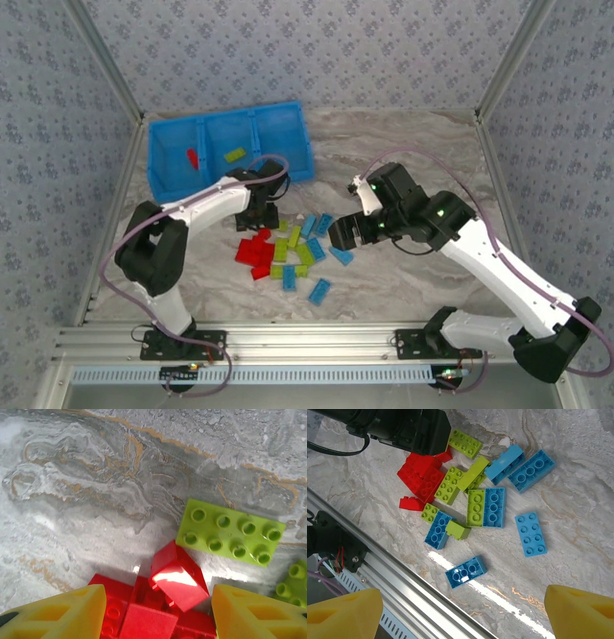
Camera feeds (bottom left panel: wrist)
The real width of the lime green brick located at 230,533 is roughly 31 mm.
The longest side of the lime green brick located at 230,533 is approximately 64 mm.
In this image, the depth of the marble table located at 96,480 is roughly 126 mm.
